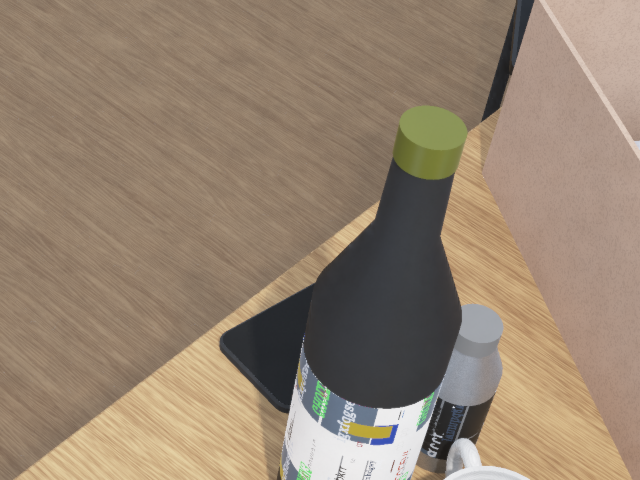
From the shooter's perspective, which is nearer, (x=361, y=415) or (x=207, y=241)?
(x=361, y=415)

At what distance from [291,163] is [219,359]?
1.60 metres

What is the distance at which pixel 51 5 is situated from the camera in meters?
2.65

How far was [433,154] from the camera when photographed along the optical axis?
20.40 inches

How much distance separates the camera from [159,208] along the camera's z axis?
2.25m

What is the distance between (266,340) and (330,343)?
227 mm

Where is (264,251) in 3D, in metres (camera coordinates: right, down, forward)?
(-0.101, 0.021, 2.209)

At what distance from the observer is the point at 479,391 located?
0.71 m

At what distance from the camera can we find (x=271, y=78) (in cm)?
257.4

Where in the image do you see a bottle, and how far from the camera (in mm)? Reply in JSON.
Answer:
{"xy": [465, 387], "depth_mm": 707}

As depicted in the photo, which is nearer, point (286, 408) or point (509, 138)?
point (286, 408)

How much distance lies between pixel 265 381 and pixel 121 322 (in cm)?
129.3

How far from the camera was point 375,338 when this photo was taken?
576 millimetres

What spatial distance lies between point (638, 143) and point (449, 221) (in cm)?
16.0

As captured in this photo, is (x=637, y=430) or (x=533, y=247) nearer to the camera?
(x=637, y=430)

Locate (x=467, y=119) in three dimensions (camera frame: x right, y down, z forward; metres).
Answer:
(0.312, -0.255, 2.565)

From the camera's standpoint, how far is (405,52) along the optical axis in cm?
270.7

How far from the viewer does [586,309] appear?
0.82 metres
